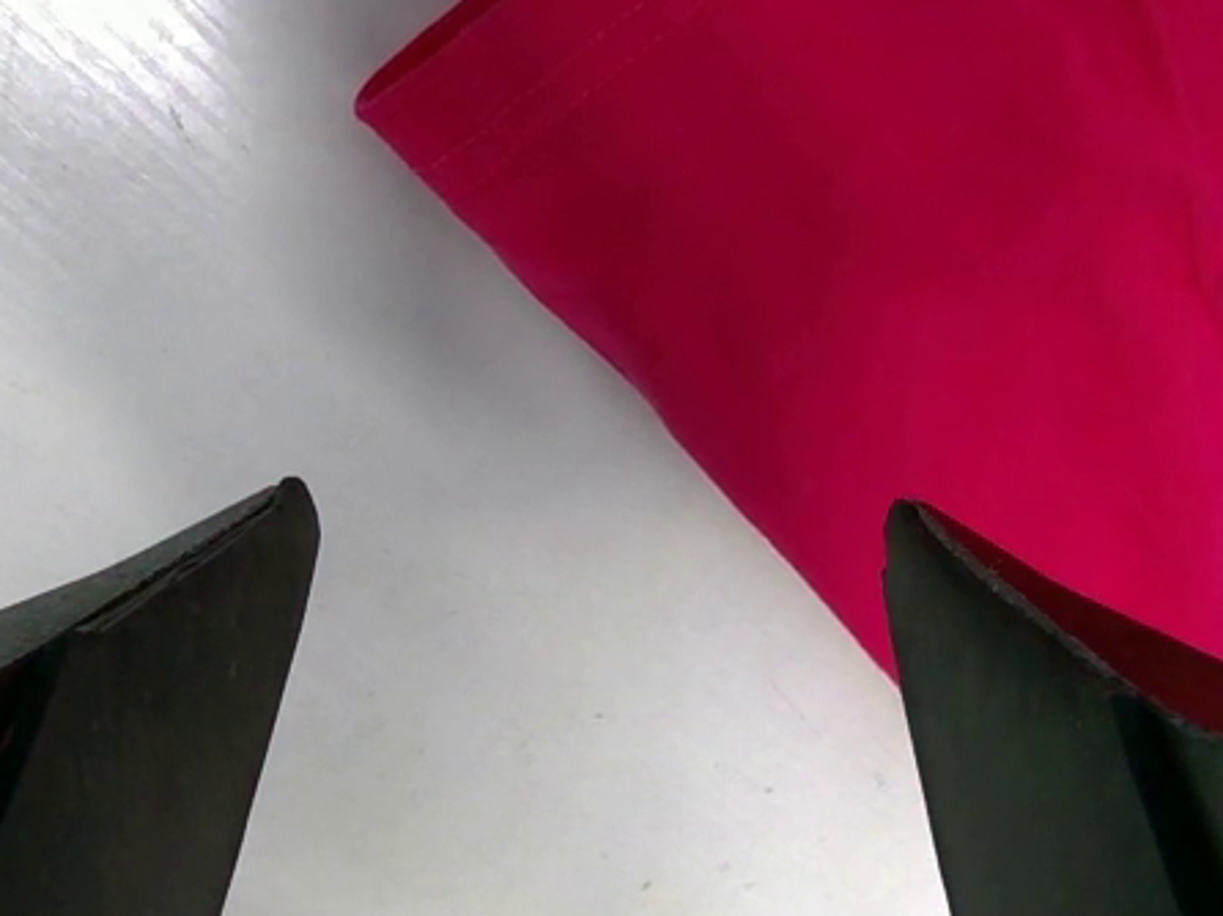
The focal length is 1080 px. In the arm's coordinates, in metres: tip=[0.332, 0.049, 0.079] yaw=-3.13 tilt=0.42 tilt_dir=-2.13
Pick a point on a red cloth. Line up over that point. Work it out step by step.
Red cloth: at (1004, 122)
Spot straight below the gripper: (527, 303)
Gap right in the picture ≈ 0.092 m
Gap up in the picture ≈ 0.032 m
Picture right, in the arm's axes = (cos(yaw), sin(yaw)) = (cos(-3.13), sin(-3.13)) = (-1.000, -0.012)
Picture up, in the arm's axes = (-sin(yaw), cos(yaw)) = (0.012, -1.000)
Move = gap right · picture right + gap up · picture up = 0.092 · (-1.000, -0.012) + 0.032 · (0.012, -1.000) = (-0.092, -0.033) m
Target = tip + move = (0.332, 0.049) + (-0.092, -0.033) = (0.240, 0.016) m
Length of the move = √((-0.092)² + (-0.033)²) = 0.098 m
Lined up already (within 0.02 m)? 0.098 ≥ 0.02, so no
